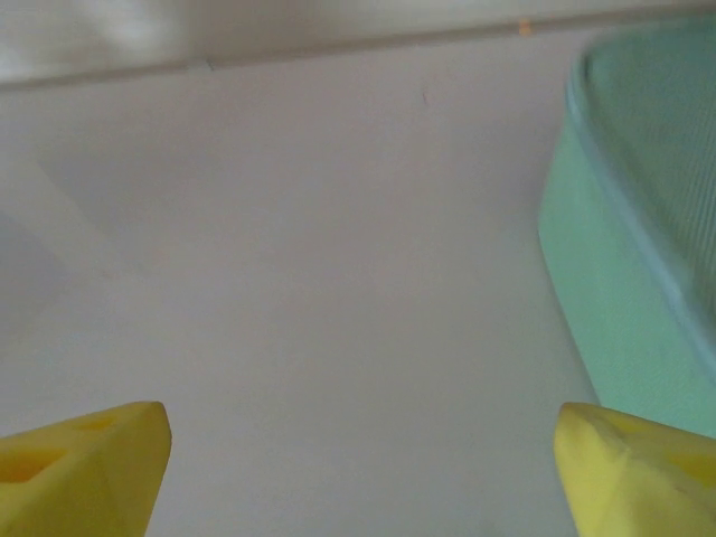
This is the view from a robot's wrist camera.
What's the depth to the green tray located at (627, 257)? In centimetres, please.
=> 14.5
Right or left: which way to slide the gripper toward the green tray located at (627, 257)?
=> right
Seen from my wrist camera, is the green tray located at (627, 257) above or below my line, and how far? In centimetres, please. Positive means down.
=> -1.0
